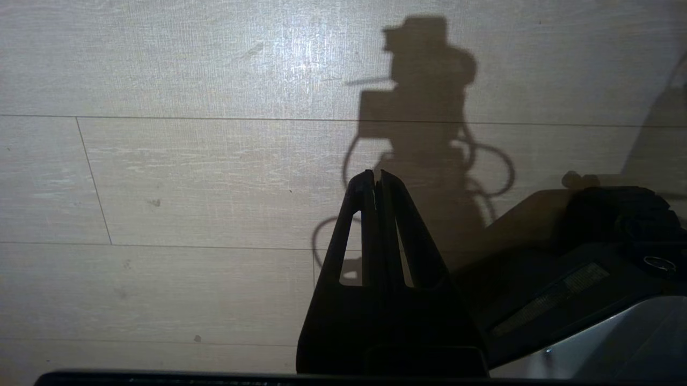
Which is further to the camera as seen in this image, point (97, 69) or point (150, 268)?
point (150, 268)

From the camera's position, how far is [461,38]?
1.364 feet

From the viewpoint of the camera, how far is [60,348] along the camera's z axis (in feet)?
2.059

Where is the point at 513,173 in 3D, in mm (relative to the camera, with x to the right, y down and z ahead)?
(233, -30, 482)

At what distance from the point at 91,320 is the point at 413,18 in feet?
2.296

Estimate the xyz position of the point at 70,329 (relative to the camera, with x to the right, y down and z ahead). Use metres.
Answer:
(-0.487, 0.239, 0.608)

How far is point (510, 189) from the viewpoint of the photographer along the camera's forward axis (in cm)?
49.1

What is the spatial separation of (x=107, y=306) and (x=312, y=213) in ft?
1.312

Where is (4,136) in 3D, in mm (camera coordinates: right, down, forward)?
(-466, -79, 471)

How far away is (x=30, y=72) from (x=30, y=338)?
18.99 inches

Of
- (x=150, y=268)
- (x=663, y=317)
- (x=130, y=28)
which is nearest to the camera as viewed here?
(x=663, y=317)

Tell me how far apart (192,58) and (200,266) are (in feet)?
1.010

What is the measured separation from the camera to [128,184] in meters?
0.495

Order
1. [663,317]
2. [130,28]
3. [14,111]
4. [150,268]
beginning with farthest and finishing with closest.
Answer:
[150,268], [14,111], [130,28], [663,317]

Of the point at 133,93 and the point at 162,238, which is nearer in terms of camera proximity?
the point at 133,93

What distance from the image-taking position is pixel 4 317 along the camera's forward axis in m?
0.601

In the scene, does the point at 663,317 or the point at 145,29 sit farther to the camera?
the point at 145,29

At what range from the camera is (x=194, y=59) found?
1.405 ft

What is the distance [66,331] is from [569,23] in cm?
90.4

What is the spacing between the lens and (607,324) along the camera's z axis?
271 mm

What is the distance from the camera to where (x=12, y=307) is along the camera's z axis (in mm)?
592

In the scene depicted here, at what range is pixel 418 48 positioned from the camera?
42.2cm

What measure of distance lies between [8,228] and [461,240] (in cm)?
69.2
